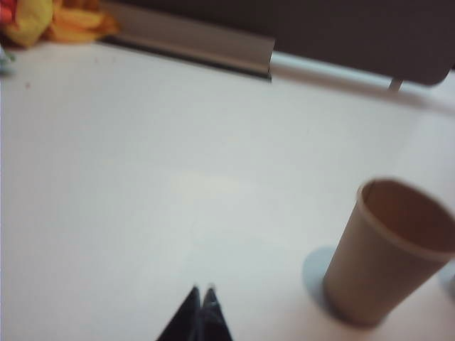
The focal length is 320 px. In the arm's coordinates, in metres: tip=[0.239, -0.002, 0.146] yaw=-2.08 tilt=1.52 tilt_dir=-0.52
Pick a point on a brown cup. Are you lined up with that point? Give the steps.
Brown cup: pixel (387, 251)
Going straight down, the gripper lands: below the image
Error right in the image ≈ 0.113 m
Error up in the image ≈ 0.086 m
Image right, in the arm's axes = (cos(yaw), sin(yaw)) = (cos(-2.08), sin(-2.08)) = (-0.487, -0.873)
Image up, in the arm's axes = (-sin(yaw), cos(yaw)) = (0.873, -0.487)
Move = error right × image right + error up × image up = 0.113 × (-0.487, -0.873) + 0.086 × (0.873, -0.487) = (0.020, -0.141) m
New position = tip + move = (0.239, -0.002) + (0.020, -0.141) = (0.259, -0.143) m
Length of the move = √(0.020² + (-0.141)²) = 0.142 m
Lined up (within 0.02 m)? 0.142 ≥ 0.02, so no
